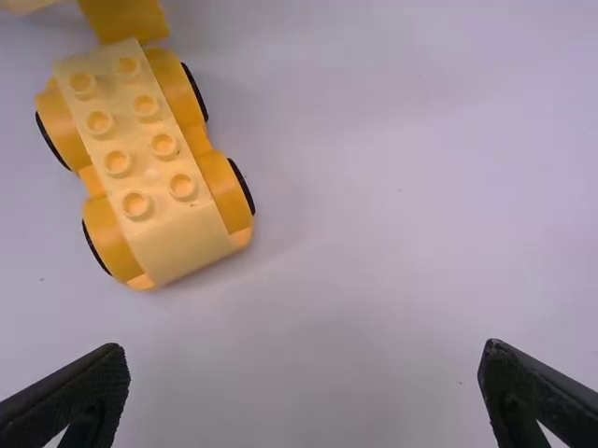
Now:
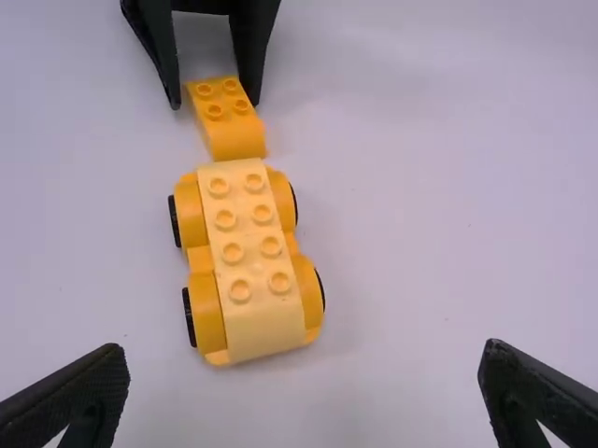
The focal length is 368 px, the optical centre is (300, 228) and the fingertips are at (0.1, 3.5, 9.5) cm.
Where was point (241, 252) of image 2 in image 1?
[128, 160]
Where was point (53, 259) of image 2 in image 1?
out of view
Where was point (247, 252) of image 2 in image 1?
[136, 158]
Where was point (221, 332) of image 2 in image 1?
[132, 256]
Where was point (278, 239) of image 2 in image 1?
[172, 135]
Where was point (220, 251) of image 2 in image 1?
[103, 164]
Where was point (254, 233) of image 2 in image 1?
[140, 134]
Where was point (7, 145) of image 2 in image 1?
out of view
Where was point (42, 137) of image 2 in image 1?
out of view
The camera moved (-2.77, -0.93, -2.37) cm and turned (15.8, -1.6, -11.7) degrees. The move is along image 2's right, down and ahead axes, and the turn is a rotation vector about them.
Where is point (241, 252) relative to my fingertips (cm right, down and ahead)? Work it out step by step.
Same point in image 1: (128, 160)
Lens distortion: small
With the camera's turn undone = (128, 160) rotated by (-15.8, 1.6, 11.7) degrees = (151, 231)
Disparity in x = 151 - 241 = -90 px
Pixels from centre = 151 - 300 = -149 px
Depth = (focal length · move right - pixels from centre · move ahead) / disparity = (368 · (-2.77) - (-149) · (-2.37)) / (-90) = (-1019.36 - 353.13) / (-90) = -1372.49 / (-90) = 15.2 cm
Right of the camera = (x - centre x) · depth / focal length = (241 - 300) · 15.2 / 368 = -2.4 cm
Down from the camera = (y - centre y) · depth / focal length = (252 - 228) · 15.2 / 368 = 1.0 cm
Offset = (right, down, depth) - fingertips = (-2.4, 1.0, 15.2) - (0.1, 3.5, 9.5) = (-2.5, -2.5, 5.7) cm
Between the fingers? no
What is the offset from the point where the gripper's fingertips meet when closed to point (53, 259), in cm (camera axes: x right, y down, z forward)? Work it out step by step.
Same point in image 1: out of view, so can't triangulate
Depth by eye ≈ 17.5 cm
Right of the camera ≈ -11.9 cm
Down from the camera ≈ 1.5 cm
Offset = (right, down, depth) - fingertips = (-11.9, 1.5, 17.5) - (0.1, 3.5, 9.5) = (-12.0, -2.0, 8.0) cm
Between the fingers? no
